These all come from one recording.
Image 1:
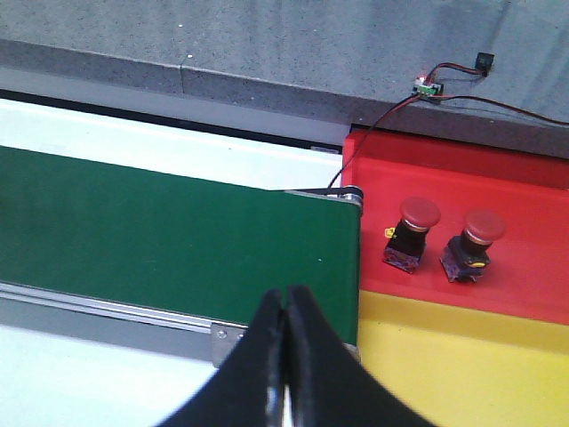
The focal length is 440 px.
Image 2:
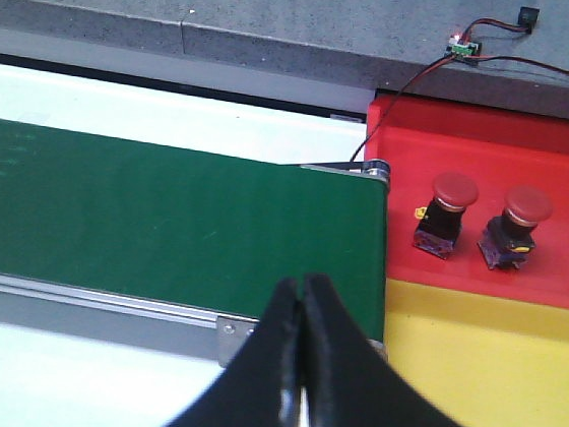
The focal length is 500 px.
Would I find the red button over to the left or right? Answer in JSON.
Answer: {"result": "right"}
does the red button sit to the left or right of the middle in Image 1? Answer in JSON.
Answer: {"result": "right"}
